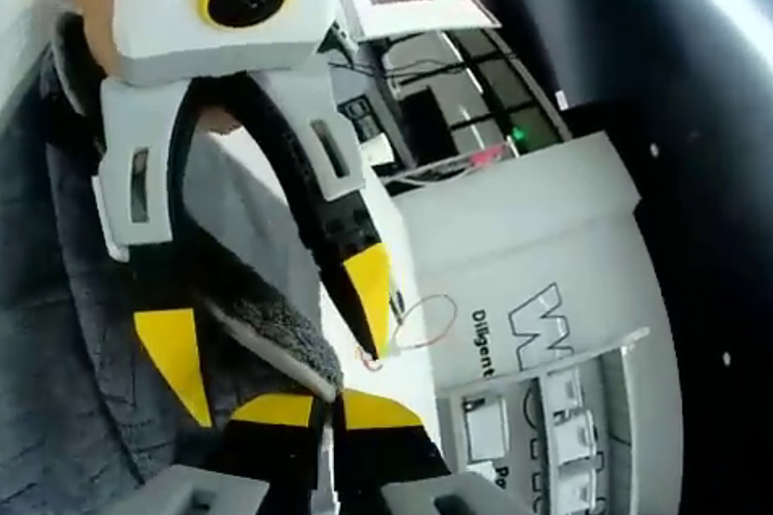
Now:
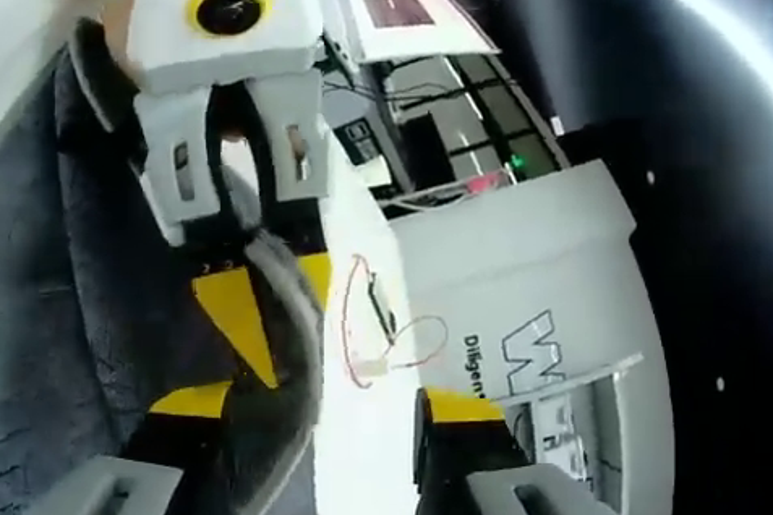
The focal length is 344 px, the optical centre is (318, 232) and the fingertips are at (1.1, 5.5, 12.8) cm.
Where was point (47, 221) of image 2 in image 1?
[40, 228]
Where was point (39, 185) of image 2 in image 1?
[30, 192]
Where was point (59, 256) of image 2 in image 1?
[53, 265]
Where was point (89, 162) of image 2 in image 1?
[82, 165]
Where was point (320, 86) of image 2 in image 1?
[323, 68]
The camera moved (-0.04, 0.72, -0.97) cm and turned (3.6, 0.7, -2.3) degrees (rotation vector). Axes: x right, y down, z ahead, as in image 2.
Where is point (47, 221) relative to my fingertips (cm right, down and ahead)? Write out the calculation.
Match in image 1: (40, 228)
Lens distortion: significant, but it mostly cancels in the depth
Without the rotation = (40, 228) rotated by (-3.6, -0.7, 2.3) degrees = (33, 238)
Shift in y = 238 - 221 = 17 px
Pixels from centre = 238 - 232 = 6 px
Depth = (focal length · move down - pixels from centre · move ahead) / shift = (344 · 0.72 - 6 · (-0.97)) / 17 = (247.68 - (-5.82)) / 17 = 253.5 / 17 = 14.9 cm
Right of the camera ≈ -15.3 cm
Down from the camera ≈ -0.6 cm
From the fingertips = (right, down, depth) - fingertips = (-15.3, -0.6, 14.9) - (1.1, 5.5, 12.8) = (-16.4, -6.1, 2.1) cm
Between the fingers? no
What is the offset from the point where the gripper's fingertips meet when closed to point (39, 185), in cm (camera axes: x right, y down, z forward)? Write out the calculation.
Match in image 1: (30, 192)
Lens distortion: too large to triangulate
Depth ≈ 13.9 cm
Right of the camera ≈ -15.1 cm
Down from the camera ≈ -2.6 cm
From the fingertips = (right, down, depth) - fingertips = (-15.1, -2.6, 13.9) - (1.1, 5.5, 12.8) = (-16.2, -8.1, 1.1) cm
Between the fingers? no
